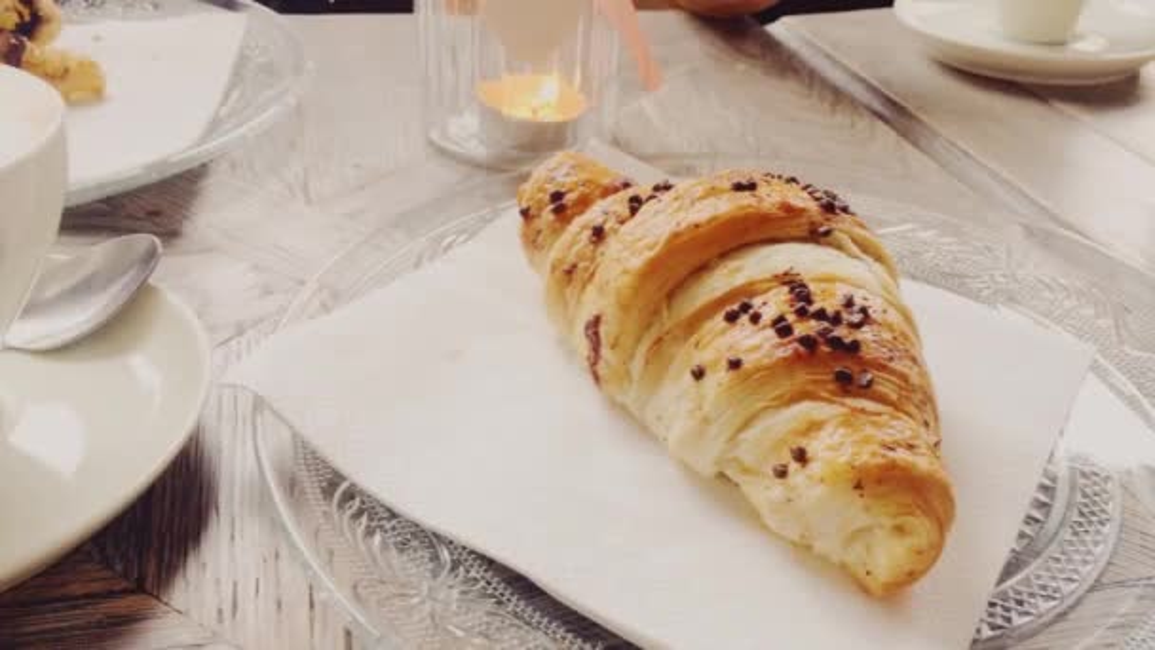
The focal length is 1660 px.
**How far from the croissant at pixel (755, 350) is the lit candle at pixel (530, 113)? Roughly is fine. Tell me briefly.**
It comes to 231 mm.

**Depth of point (1022, 460) from the viewer? Roughly is fine. Tell me briefly.**
The camera is 454 mm from point (1022, 460).

**what depth is the croissant at pixel (755, 350) at
Roughly is fine. Tell me briefly.**
The croissant at pixel (755, 350) sits about 433 mm away.

